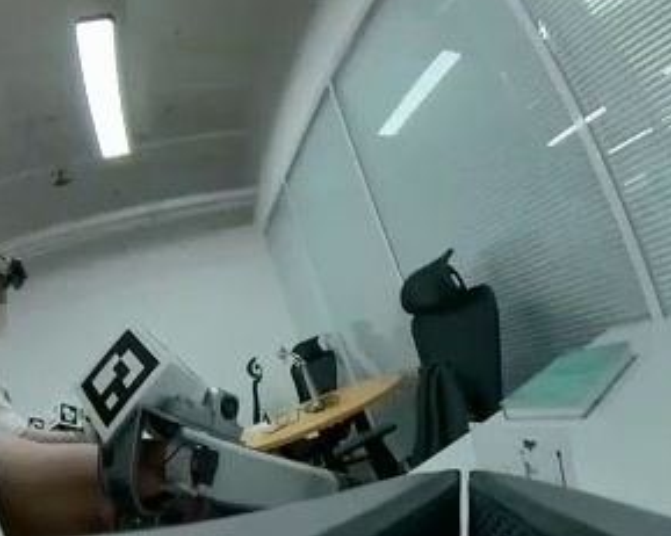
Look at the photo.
(1) What's the distance to the surface at column 193, row 177 from the camera position, in centimeters? Return JSON.
Solution: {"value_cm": 404}
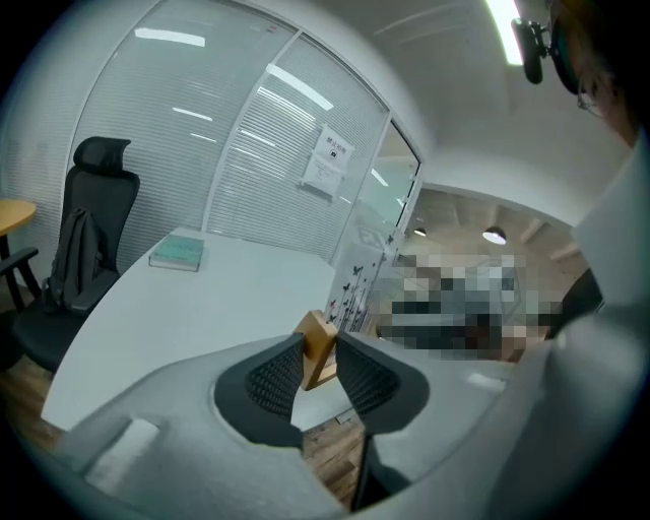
(2) What's the distance to the surface at column 231, row 235 from the camera position, in centimeters? Return JSON.
Solution: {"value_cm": 92}
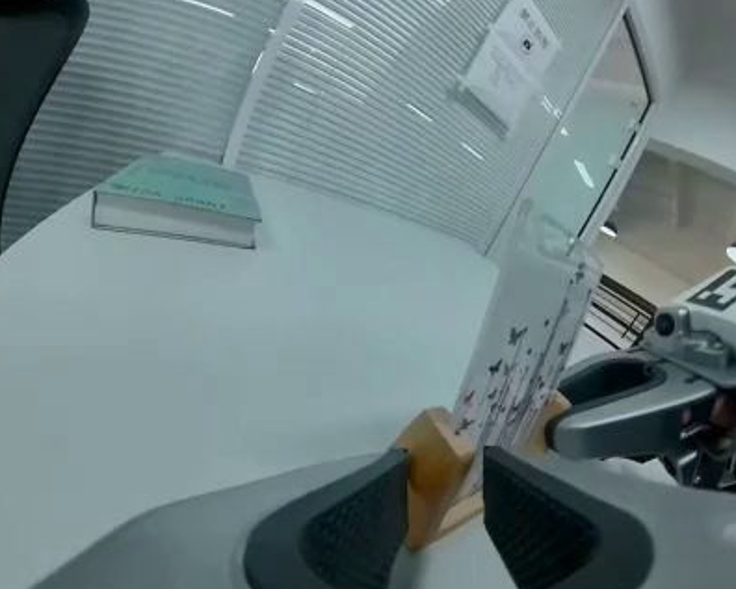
(3) What's the distance to the surface at column 603, row 132 from the camera position, in centimeters? Return JSON.
Solution: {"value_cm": 118}
